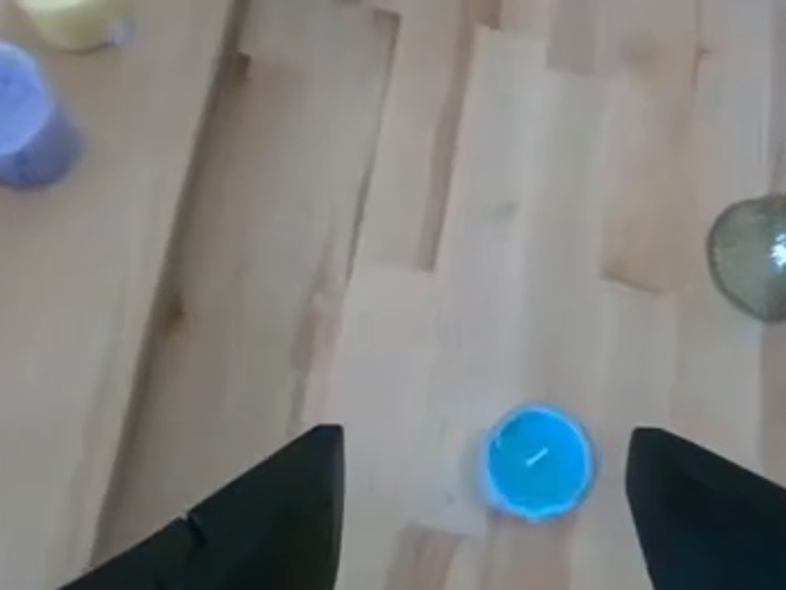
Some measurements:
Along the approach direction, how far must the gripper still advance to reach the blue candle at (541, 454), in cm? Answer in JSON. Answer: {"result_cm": 20.2}
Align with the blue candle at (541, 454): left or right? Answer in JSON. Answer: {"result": "right"}
